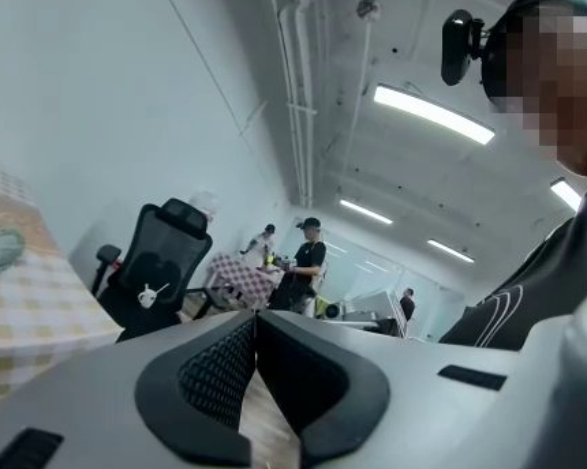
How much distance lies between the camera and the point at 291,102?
2092 mm

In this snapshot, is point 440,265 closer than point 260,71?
No

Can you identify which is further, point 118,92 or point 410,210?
point 410,210

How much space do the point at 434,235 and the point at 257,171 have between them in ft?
15.469

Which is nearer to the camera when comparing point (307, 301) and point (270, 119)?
point (307, 301)

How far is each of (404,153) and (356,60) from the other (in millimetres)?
1939

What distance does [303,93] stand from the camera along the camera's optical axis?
74.30 inches

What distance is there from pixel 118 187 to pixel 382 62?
9.741 ft

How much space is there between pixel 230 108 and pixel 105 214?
148.1cm

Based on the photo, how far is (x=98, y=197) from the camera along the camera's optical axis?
0.927 metres

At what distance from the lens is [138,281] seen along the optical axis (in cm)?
96.9

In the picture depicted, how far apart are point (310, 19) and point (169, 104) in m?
1.540

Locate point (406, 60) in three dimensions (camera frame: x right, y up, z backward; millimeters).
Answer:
(1363, 1869, -1749)

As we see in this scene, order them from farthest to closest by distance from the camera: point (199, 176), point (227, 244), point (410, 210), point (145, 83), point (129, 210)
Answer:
point (410, 210) → point (227, 244) → point (199, 176) → point (129, 210) → point (145, 83)

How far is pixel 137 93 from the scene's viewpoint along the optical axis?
0.842 m

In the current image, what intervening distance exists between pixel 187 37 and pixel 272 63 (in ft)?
4.359

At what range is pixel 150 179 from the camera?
50.16 inches

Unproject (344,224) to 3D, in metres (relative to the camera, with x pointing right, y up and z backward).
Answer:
(1.280, 0.241, -5.175)

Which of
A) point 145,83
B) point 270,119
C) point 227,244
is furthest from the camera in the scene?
point 227,244

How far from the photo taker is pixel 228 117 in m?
1.770

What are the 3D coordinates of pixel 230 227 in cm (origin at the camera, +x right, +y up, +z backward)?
(-89.6, 9.6, -282.8)

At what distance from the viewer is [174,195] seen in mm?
1588

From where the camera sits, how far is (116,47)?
566 millimetres
